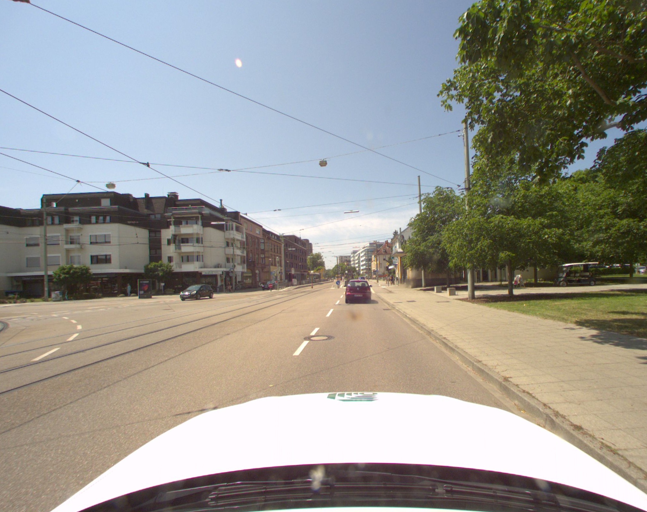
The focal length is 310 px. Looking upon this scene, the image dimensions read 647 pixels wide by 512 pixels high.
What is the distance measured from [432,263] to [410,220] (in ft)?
17.5

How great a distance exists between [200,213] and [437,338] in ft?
159

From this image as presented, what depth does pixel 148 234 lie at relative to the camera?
146 ft

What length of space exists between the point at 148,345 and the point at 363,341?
226 inches

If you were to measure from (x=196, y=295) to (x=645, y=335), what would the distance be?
31.6 metres

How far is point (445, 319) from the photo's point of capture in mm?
9586

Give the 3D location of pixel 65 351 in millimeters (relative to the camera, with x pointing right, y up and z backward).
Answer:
(-6483, -2396, -8250)

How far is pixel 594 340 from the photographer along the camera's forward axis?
5.39 m

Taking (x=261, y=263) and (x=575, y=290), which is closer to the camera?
(x=575, y=290)

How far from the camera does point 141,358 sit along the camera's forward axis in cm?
689

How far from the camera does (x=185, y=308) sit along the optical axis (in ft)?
67.2

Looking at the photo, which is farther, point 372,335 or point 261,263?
point 261,263

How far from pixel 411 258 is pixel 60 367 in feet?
82.9

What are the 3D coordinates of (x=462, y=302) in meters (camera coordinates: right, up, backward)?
(6.94, -2.31, -14.71)

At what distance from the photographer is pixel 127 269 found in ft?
152

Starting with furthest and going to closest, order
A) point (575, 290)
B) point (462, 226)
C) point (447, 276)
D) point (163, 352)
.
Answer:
1. point (447, 276)
2. point (575, 290)
3. point (462, 226)
4. point (163, 352)

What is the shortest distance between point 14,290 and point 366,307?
174 ft

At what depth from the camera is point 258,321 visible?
12.5 m

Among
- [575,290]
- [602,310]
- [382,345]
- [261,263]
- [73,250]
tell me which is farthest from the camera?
[261,263]

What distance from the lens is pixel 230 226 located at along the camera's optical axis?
55.1m

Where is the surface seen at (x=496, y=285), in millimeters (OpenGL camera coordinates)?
(16916, -2855, -28516)

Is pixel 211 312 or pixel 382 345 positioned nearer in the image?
pixel 382 345

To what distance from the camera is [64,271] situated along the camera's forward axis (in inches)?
1554
